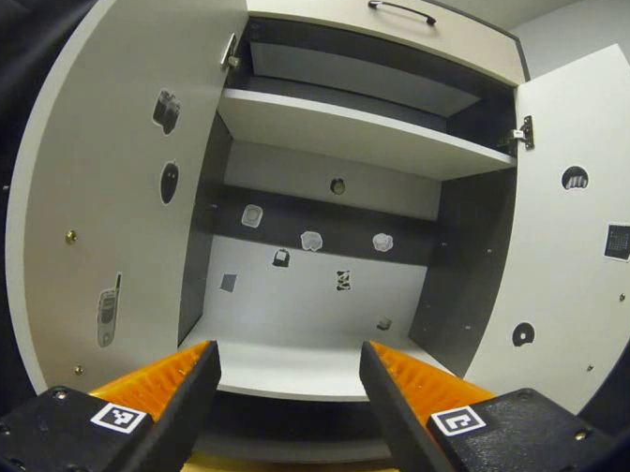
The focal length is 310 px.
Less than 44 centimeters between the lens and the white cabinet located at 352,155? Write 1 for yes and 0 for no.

0

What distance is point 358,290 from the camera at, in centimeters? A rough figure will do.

Its depth is about 64 centimeters.

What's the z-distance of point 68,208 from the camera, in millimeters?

Somewhere near 109 millimeters.

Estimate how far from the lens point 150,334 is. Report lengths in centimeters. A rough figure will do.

Estimated at 24 centimeters.

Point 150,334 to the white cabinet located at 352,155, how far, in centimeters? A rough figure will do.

It comes to 49 centimeters.

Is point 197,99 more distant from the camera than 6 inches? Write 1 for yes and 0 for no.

1

